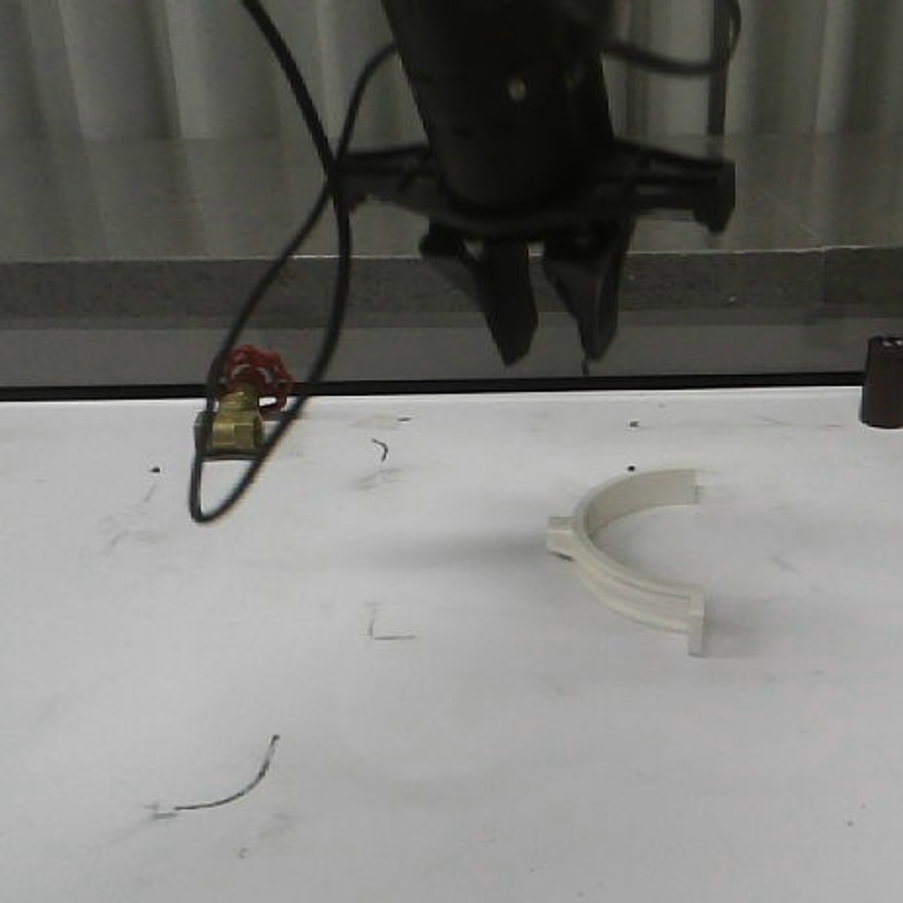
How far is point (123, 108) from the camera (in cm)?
121.2
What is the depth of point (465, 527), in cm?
49.4
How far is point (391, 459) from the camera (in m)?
0.568
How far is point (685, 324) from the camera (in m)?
0.650
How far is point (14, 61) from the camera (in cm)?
121.6
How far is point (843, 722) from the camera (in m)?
0.353
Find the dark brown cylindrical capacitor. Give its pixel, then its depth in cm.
(892, 361), 57.6 cm
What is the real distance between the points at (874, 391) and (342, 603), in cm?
34.1
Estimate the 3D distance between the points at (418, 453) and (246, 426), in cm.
10.0
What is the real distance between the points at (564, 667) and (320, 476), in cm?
23.0
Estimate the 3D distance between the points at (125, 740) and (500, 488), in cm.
23.9
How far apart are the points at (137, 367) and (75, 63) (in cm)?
78.8
